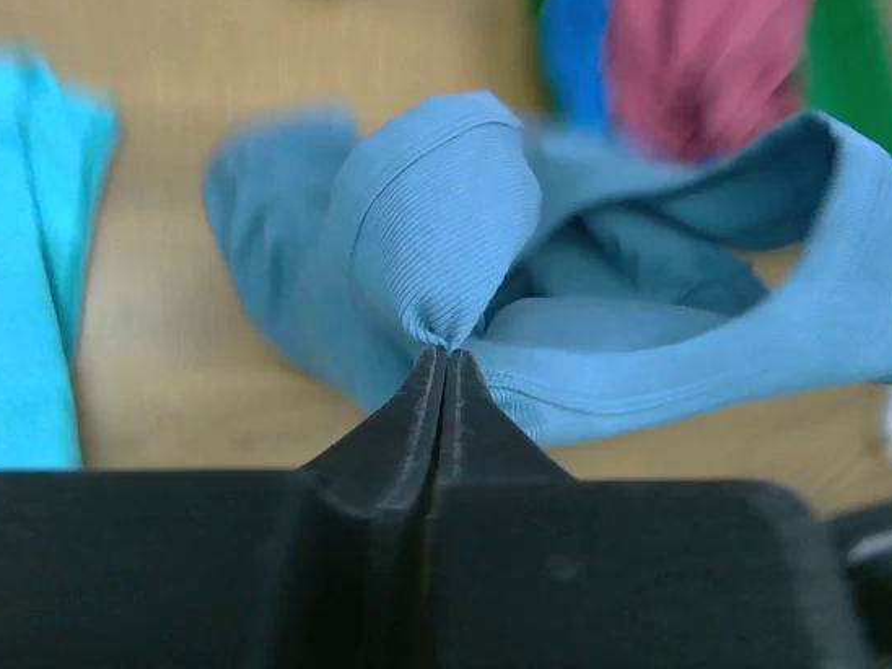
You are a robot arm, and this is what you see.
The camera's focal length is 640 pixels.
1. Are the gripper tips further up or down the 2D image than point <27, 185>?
down
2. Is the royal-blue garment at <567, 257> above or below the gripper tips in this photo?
above
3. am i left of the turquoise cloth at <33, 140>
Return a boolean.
false
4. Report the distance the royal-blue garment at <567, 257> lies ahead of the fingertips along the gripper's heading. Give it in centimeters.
11.0 cm
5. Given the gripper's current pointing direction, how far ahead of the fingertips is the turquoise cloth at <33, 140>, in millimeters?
178 mm
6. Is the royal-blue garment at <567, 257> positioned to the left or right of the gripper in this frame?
right
